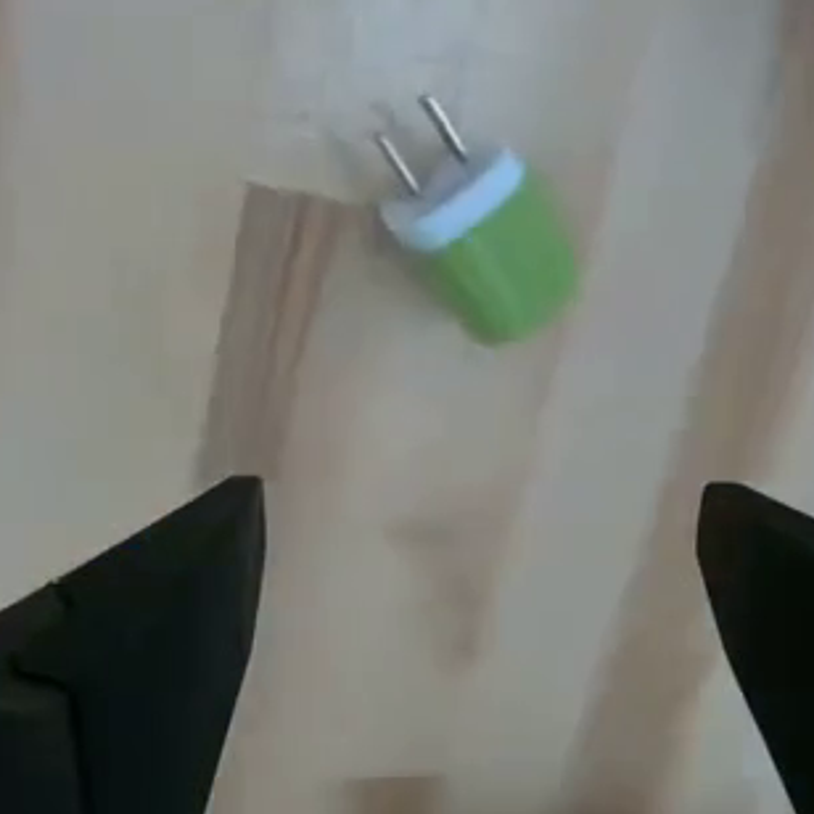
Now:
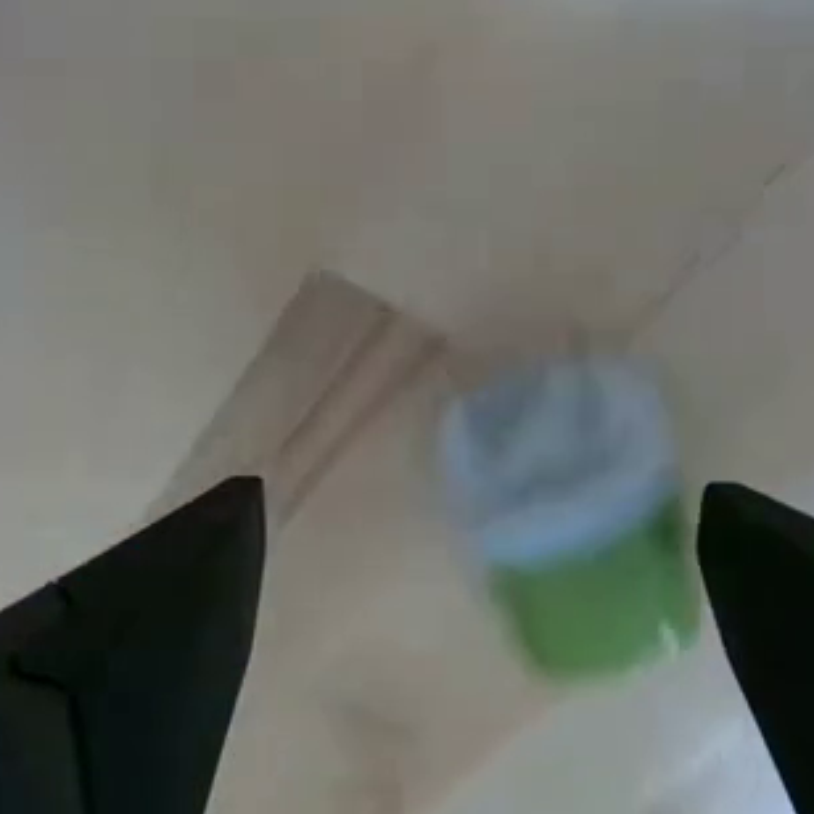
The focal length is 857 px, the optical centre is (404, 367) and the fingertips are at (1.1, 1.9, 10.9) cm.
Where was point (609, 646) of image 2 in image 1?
[556, 273]
